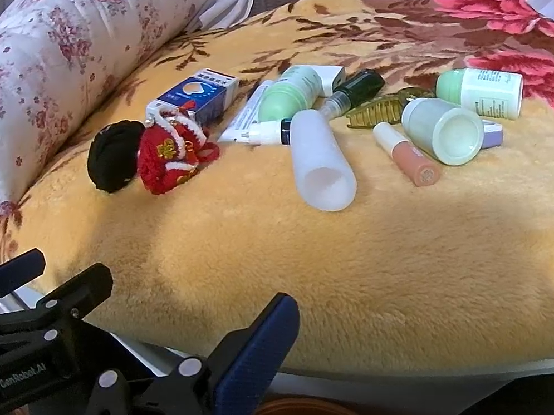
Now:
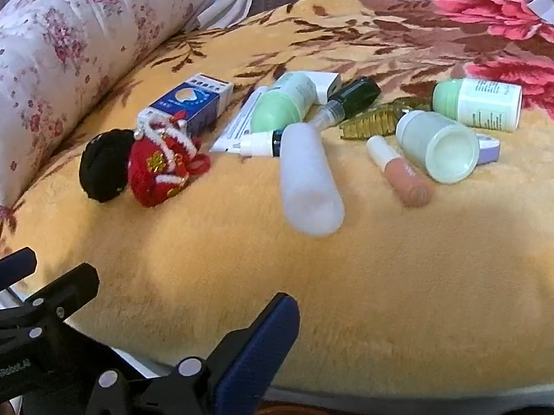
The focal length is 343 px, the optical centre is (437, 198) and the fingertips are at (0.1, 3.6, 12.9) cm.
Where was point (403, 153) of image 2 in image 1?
[409, 138]
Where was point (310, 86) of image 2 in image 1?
[316, 78]
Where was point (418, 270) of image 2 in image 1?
[428, 244]
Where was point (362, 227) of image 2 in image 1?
[372, 204]
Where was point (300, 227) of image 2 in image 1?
[313, 204]
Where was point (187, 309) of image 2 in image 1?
[199, 290]
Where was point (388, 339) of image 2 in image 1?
[401, 310]
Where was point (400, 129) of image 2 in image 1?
[405, 116]
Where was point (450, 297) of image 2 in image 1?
[461, 270]
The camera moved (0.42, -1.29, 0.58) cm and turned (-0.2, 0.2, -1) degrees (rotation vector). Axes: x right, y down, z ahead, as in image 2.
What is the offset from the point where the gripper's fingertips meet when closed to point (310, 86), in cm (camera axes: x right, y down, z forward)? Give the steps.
Same point in image 1: (316, 78)
Lens distortion: significant, but it mostly cancels in the depth
Without the rotation = (316, 78) rotated by (0.2, -0.2, 1) degrees = (317, 74)
Disparity in y = 74 - 86 = -12 px
Pixels from centre = 74 - 198 = -124 px
Depth = (focal length * move down - pixels from centre * move ahead) / disparity = (343 * (-1.29) - (-124) * 0.58) / (-12) = (-442.47 - (-71.92)) / (-12) = -370.55 / (-12) = 30.9 cm
Right of the camera ~ -12.5 cm
Down from the camera ~ -11.0 cm
Offset = (right, down, depth) - fingertips = (-12.5, -11.0, 30.9) - (0.1, 3.6, 12.9) = (-12.6, -14.6, 18.0) cm
Between the fingers? no
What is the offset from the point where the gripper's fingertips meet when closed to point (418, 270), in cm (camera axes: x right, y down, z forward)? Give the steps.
Same point in image 1: (428, 244)
Lens distortion: small
Without the rotation = (428, 244) rotated by (0.2, -0.2, 1) degrees = (426, 243)
Disparity in y = 243 - 270 = -27 px
Pixels from centre = 243 - 198 = 45 px
Depth = (focal length * move down - pixels from centre * move ahead) / disparity = (343 * (-1.29) - 45 * 0.58) / (-27) = (-442.47 - 26.1) / (-27) = -468.57 / (-27) = 17.4 cm
Right of the camera = (x - centre x) * depth / focal length = (418 - 437) * 17.4 / 343 = -1.0 cm
Down from the camera = (y - centre y) * depth / focal length = (270 - 198) * 17.4 / 343 = 3.7 cm
Offset = (right, down, depth) - fingertips = (-1.0, 3.7, 17.4) - (0.1, 3.6, 12.9) = (-1.1, 0.1, 4.5) cm
Between the fingers? no
